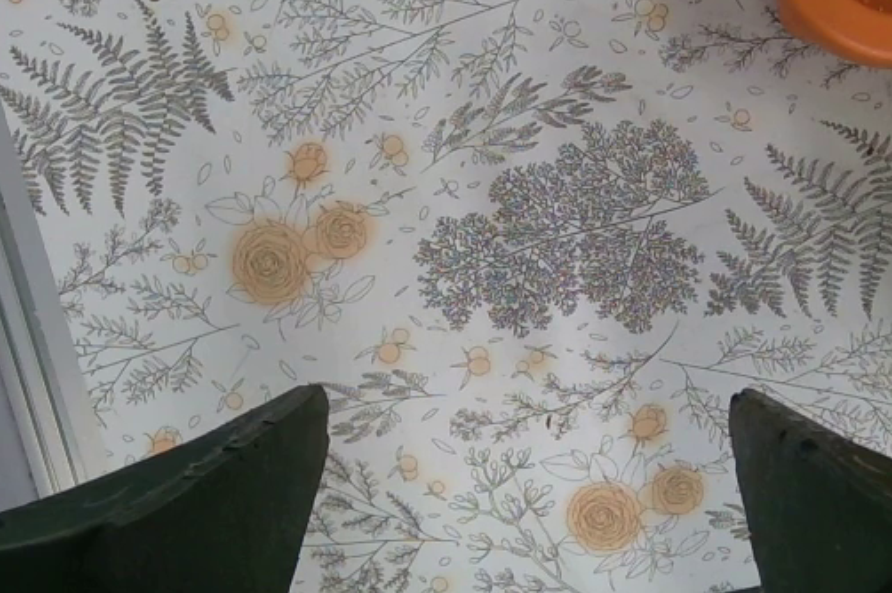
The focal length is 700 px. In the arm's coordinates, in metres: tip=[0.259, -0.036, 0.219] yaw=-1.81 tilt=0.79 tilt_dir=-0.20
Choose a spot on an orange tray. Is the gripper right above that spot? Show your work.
Orange tray: at (873, 13)
Going straight down, the gripper lands at: (548, 314)
Gap right in the image ≈ 0.112 m
Gap up in the image ≈ 0.114 m
Image right, in the arm's axes = (cos(yaw), sin(yaw)) = (cos(-1.81), sin(-1.81)) = (-0.237, -0.972)
Image up, in the arm's axes = (-sin(yaw), cos(yaw)) = (0.972, -0.237)
Move = gap right × image right + gap up × image up = 0.112 × (-0.237, -0.972) + 0.114 × (0.972, -0.237) = (0.084, -0.136) m
New position = tip + move = (0.259, -0.036) + (0.084, -0.136) = (0.343, -0.172) m
Length of the move = √(0.084² + (-0.136)²) = 0.160 m
Lined up (within 0.02 m)? 0.160 ≥ 0.02, so no
